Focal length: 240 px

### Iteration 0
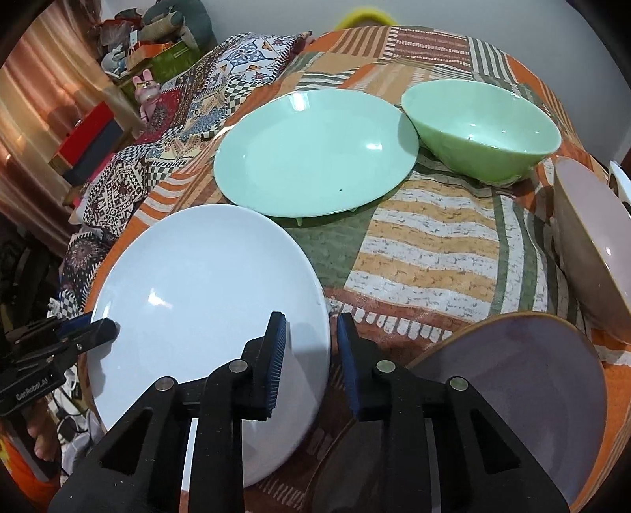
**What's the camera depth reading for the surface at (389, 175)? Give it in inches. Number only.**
7

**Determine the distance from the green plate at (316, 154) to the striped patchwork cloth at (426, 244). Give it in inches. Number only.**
5

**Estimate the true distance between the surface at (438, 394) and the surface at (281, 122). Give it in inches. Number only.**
11


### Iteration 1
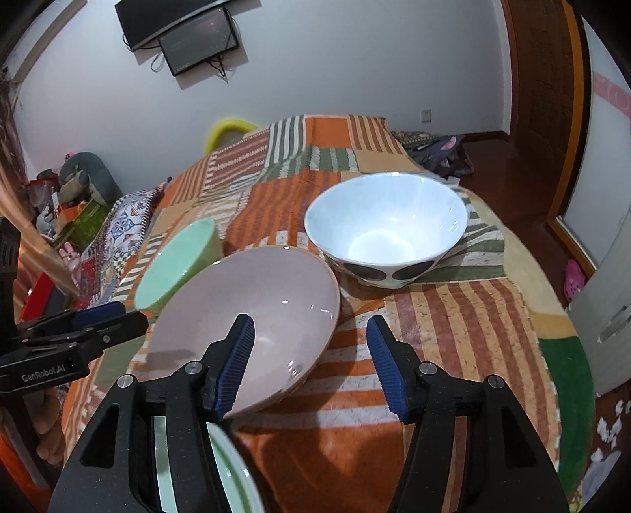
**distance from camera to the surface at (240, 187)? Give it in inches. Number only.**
20

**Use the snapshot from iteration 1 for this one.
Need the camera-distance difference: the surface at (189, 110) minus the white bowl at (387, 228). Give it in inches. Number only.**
33


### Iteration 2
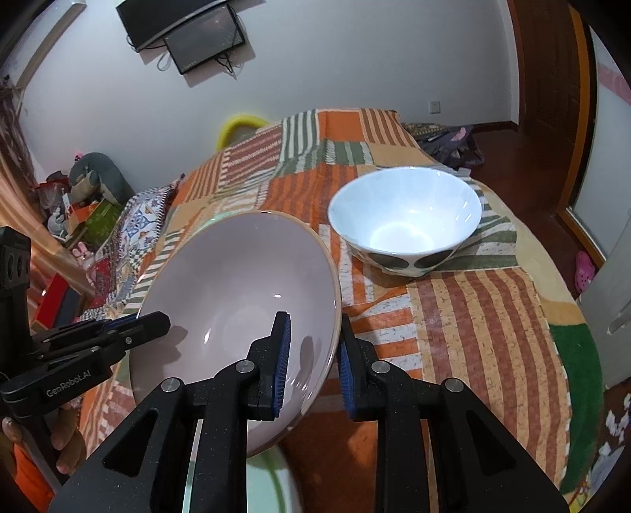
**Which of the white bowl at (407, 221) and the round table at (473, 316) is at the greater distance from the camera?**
white bowl

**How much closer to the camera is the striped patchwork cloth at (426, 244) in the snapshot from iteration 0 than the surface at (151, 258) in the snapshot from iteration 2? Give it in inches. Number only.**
17

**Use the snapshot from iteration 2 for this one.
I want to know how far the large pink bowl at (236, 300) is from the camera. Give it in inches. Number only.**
7

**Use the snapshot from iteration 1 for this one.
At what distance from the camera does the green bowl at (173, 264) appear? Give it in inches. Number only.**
12

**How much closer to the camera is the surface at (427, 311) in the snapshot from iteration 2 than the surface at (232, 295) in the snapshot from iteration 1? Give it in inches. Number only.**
2

